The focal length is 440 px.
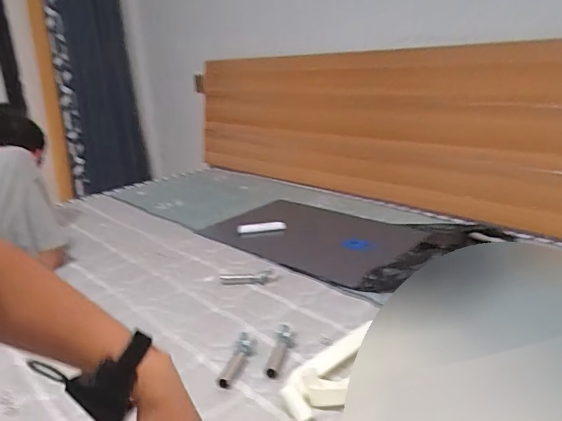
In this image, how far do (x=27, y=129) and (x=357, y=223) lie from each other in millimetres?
994

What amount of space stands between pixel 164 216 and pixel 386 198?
709 mm

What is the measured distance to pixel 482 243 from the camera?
1123 mm

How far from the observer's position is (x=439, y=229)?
1207mm

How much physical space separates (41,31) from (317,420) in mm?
2319

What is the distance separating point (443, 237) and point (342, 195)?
378 mm

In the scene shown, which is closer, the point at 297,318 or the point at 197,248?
the point at 297,318

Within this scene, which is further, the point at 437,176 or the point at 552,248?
the point at 437,176

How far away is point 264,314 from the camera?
2.877 ft

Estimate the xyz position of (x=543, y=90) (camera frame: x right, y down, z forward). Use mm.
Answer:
(591, -270, 986)

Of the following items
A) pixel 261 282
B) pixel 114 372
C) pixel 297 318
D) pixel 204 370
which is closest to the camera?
pixel 114 372

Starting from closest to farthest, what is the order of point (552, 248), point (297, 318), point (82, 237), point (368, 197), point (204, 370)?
1. point (204, 370)
2. point (297, 318)
3. point (552, 248)
4. point (82, 237)
5. point (368, 197)

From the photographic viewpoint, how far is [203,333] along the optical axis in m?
0.83

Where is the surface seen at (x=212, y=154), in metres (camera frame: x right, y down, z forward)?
(-0.303, -0.247, 1.952)

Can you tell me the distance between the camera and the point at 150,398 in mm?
415

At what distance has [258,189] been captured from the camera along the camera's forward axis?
1.66m

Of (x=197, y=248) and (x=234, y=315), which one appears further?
(x=197, y=248)

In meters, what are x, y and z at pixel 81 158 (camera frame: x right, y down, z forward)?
(-0.890, -0.231, 1.962)

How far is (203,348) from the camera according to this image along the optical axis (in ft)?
2.56

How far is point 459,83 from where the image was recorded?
1108mm

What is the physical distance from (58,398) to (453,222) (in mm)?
1017

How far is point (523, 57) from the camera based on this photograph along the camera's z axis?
937 millimetres

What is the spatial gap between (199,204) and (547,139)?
3.304 feet
